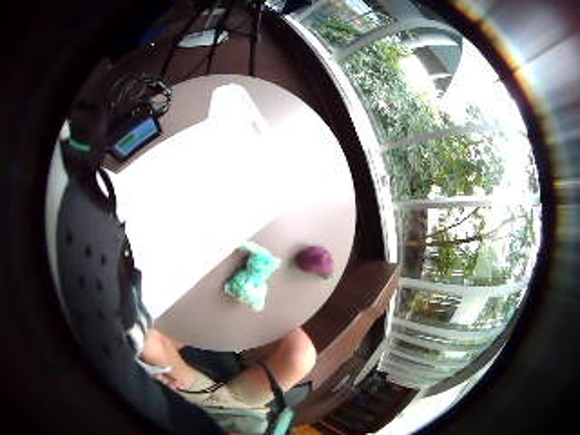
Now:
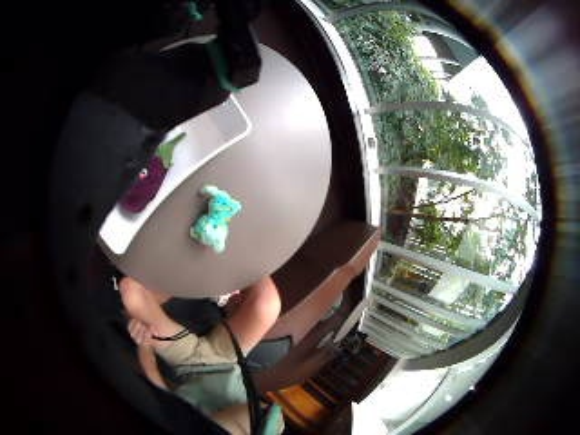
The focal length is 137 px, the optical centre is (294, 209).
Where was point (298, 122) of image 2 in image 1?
[327, 175]
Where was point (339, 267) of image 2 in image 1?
[363, 311]
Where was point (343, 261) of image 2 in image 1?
[366, 305]
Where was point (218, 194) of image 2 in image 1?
[260, 252]
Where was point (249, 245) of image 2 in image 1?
[283, 299]
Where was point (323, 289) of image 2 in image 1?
[347, 334]
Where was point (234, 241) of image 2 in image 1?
[273, 299]
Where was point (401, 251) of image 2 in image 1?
[419, 283]
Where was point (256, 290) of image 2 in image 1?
[288, 342]
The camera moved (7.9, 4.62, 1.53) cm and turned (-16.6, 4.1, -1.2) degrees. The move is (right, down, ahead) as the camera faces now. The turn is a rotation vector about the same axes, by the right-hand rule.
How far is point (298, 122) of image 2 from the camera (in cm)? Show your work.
In image 1: (327, 175)
Lens distortion: too large to triangulate
Depth ≈ 42.6 cm
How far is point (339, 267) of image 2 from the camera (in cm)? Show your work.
In image 1: (363, 311)
Lens distortion: too large to triangulate
Depth ≈ 94.4 cm
